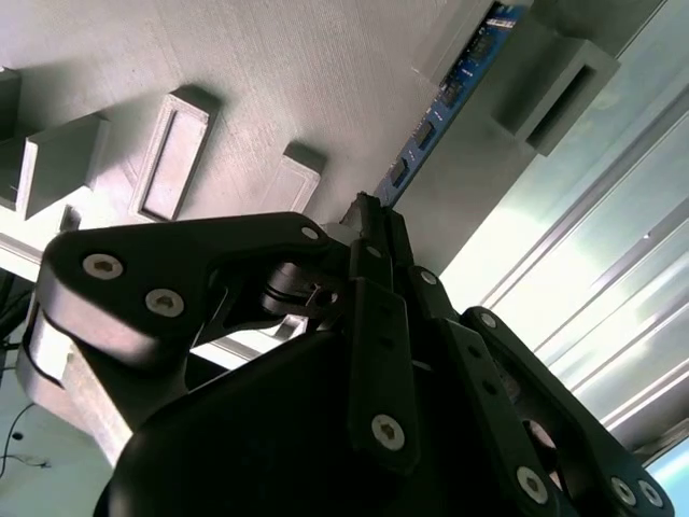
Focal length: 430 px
Point (537, 463) or the slotted grey block located at (561, 75): which one is farther away from the camera? the slotted grey block located at (561, 75)
How much farther from the camera is point (582, 206) than point (195, 51)? 1.2 inches
What's the depth of point (167, 283) in this frame? 3.0 inches
What's the distance to point (99, 64) from the camera position? 6.3 inches
Looking at this photo, what's the depth of point (455, 303)? 8.5 inches
